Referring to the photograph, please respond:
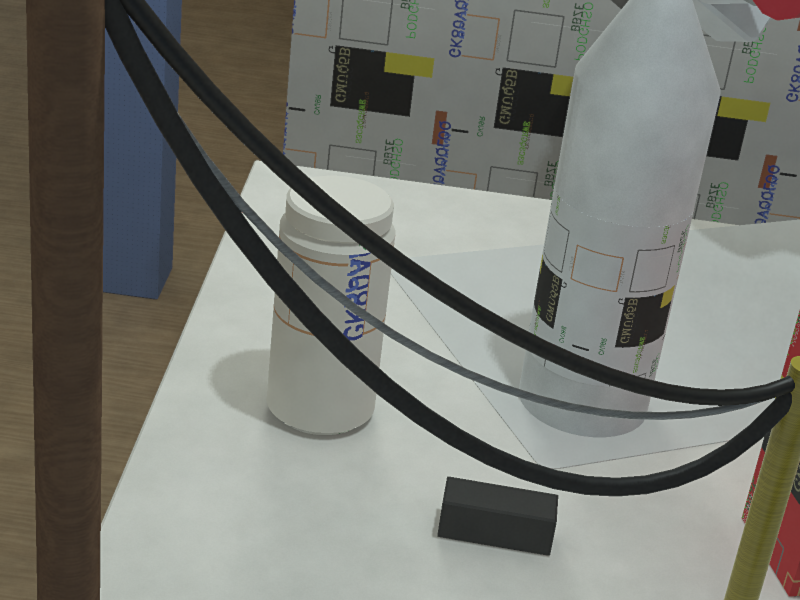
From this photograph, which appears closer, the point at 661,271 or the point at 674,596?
the point at 674,596

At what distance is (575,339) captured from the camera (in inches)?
36.73

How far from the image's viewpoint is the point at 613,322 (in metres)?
0.921

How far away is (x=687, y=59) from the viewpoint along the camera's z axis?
33.57 inches

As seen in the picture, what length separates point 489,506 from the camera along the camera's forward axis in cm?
84.6

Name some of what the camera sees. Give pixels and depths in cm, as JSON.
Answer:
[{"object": "jar", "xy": [295, 353], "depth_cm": 90.4}]

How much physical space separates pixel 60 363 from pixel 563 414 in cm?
49.9

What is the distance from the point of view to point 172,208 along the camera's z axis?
2598mm

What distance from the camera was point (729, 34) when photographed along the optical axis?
1.191 m

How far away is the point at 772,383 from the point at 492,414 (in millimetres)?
339

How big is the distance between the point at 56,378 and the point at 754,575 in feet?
1.184

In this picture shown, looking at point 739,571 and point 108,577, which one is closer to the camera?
point 739,571

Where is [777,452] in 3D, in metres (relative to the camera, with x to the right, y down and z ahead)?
(0.173, 0.070, 0.674)

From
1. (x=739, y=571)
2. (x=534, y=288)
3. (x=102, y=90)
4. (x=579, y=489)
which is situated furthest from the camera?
(x=534, y=288)

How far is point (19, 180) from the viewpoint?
9.597 feet

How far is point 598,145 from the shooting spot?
87.3 cm

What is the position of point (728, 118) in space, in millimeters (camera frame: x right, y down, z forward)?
(338, -187, 1517)

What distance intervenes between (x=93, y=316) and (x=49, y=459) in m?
0.062
